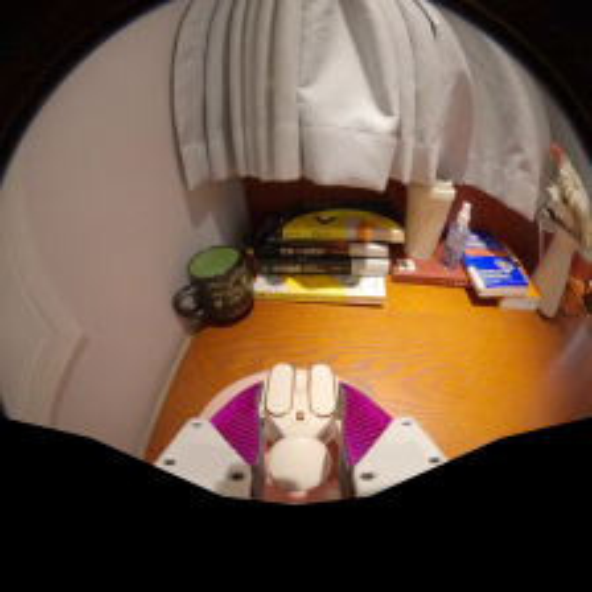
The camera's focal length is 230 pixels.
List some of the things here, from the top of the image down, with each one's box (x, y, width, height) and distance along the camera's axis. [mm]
white tumbler: [404, 180, 51, 82]; 315 mm
book: [256, 198, 148, 45]; 397 mm
clear spray bottle: [439, 201, 31, 69]; 316 mm
book: [391, 240, 79, 48]; 376 mm
book: [246, 240, 142, 19]; 366 mm
black mug: [172, 246, 82, 79]; 297 mm
book: [256, 256, 135, 22]; 381 mm
book: [254, 275, 132, 32]; 381 mm

